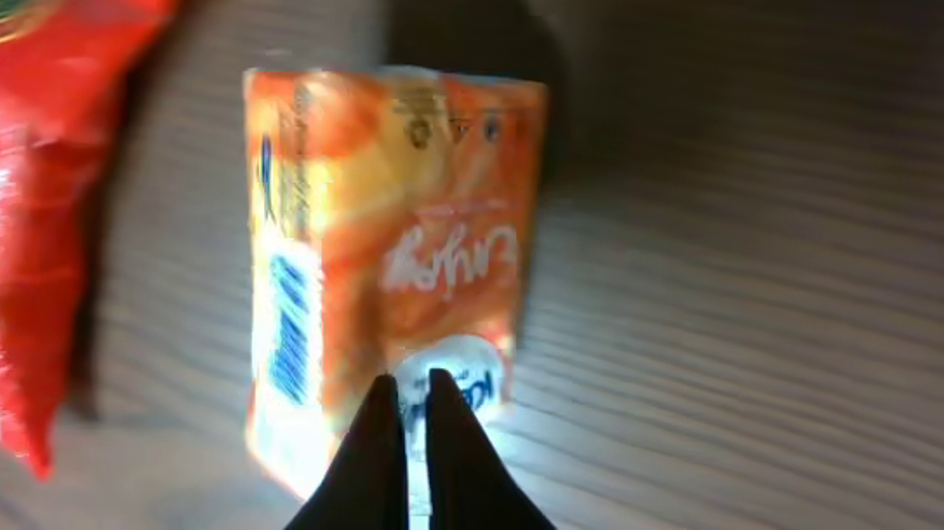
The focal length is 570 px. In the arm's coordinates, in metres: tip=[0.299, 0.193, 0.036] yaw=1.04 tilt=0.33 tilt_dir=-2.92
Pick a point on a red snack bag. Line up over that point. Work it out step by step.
Red snack bag: pixel (6, 131)
Where the gripper would land: (445, 320)
Gap right in the picture ≈ -0.089 m
Gap up in the picture ≈ 0.046 m
Picture right, in the arm's axes = (cos(yaw), sin(yaw)) = (cos(1.04), sin(1.04)) = (0.506, 0.862)
Picture up, in the arm's axes = (-sin(yaw), cos(yaw)) = (-0.862, 0.506)
Move = gap right · picture right + gap up · picture up = -0.089 · (0.506, 0.862) + 0.046 · (-0.862, 0.506) = (-0.085, -0.053) m
Target = tip + move = (0.299, 0.193) + (-0.085, -0.053) = (0.214, 0.140) m
Distance to move = √((-0.085)² + (-0.053)²) = 0.100 m
Already lined up (within 0.02 m)? 0.100 ≥ 0.02, so no
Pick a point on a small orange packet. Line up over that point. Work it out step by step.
Small orange packet: pixel (397, 235)
Where the gripper would land: (445, 320)
Gap right in the picture ≈ -0.002 m
Gap up in the picture ≈ 0.030 m
Picture right, in the arm's axes = (cos(yaw), sin(yaw)) = (cos(1.04), sin(1.04)) = (0.506, 0.862)
Picture up, in the arm's axes = (-sin(yaw), cos(yaw)) = (-0.862, 0.506)
Move = gap right · picture right + gap up · picture up = -0.002 · (0.506, 0.862) + 0.030 · (-0.862, 0.506) = (-0.027, 0.013) m
Target = tip + move = (0.299, 0.193) + (-0.027, 0.013) = (0.272, 0.206) m
Distance to move = √((-0.027)² + 0.013²) = 0.030 m
Already lined up (within 0.02 m)? 0.030 ≥ 0.02, so no
